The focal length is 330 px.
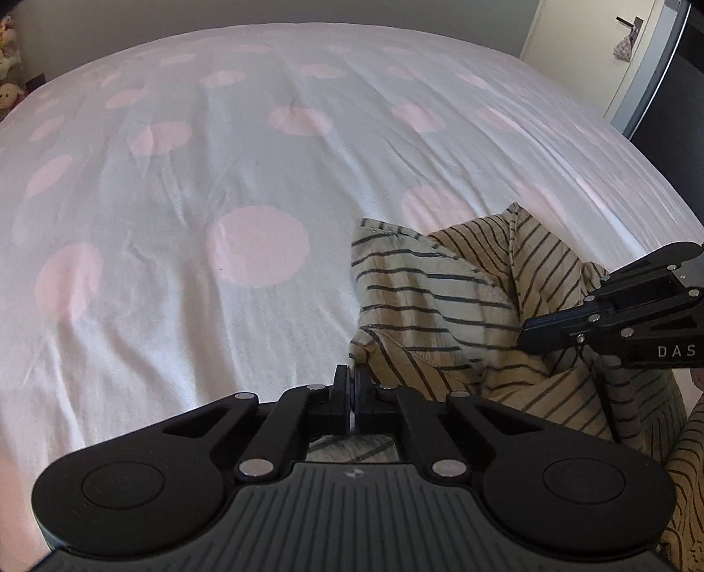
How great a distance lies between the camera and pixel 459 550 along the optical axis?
3.8 cm

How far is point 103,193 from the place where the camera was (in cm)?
21.2

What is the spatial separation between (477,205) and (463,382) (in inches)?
6.67

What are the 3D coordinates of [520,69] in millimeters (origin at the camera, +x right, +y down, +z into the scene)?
(539, -736, 781)

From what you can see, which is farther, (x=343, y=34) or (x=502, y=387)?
(x=343, y=34)

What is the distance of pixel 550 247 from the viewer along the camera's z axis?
234 mm

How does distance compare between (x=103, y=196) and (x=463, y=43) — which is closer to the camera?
(x=103, y=196)

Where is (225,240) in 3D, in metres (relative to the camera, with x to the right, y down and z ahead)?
(-0.084, -0.036, 0.202)

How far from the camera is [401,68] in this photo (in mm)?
482

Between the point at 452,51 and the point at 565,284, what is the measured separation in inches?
32.24

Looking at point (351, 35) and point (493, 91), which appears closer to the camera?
point (493, 91)

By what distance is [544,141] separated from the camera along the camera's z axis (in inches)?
16.16

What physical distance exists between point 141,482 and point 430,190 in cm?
27.6

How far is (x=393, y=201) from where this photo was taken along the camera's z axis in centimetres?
24.9

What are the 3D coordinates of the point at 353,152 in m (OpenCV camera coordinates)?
(-0.001, -0.131, 0.281)

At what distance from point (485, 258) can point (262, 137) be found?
0.734ft

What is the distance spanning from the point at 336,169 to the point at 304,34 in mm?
591

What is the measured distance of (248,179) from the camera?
23.8cm

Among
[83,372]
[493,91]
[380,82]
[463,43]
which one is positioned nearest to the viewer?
[83,372]

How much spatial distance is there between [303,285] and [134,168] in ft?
0.667

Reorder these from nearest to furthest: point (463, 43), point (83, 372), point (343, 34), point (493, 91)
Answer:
point (83, 372)
point (493, 91)
point (343, 34)
point (463, 43)

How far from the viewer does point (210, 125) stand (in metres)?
0.281

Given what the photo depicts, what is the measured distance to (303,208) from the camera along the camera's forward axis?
22.8 centimetres
